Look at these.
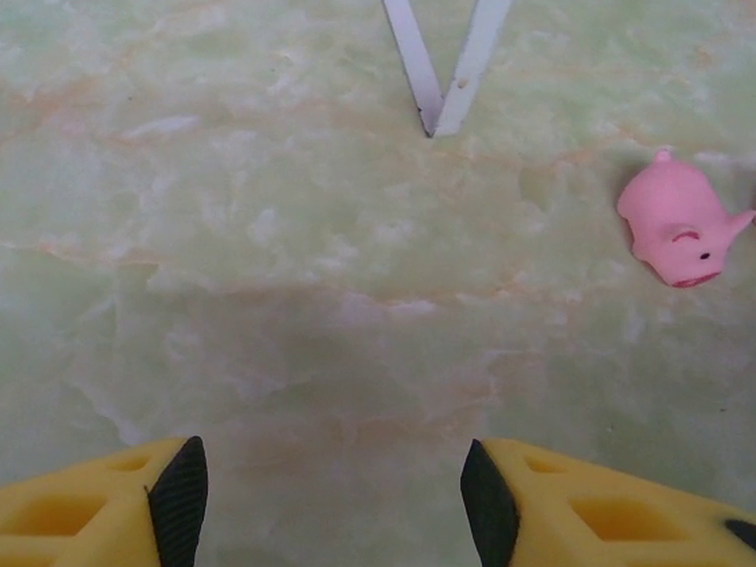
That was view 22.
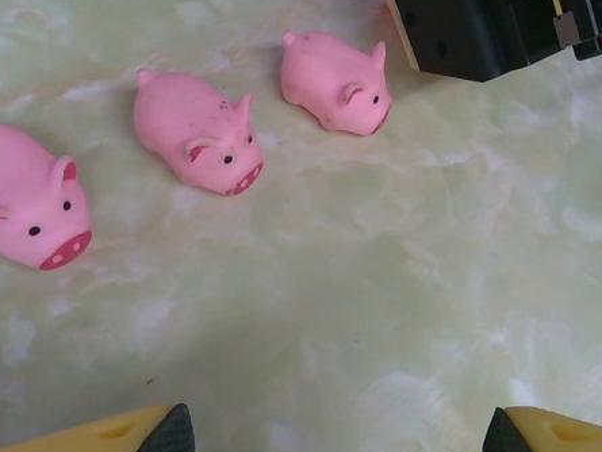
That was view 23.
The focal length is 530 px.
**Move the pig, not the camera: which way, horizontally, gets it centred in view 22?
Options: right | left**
left

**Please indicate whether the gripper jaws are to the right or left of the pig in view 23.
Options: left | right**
right

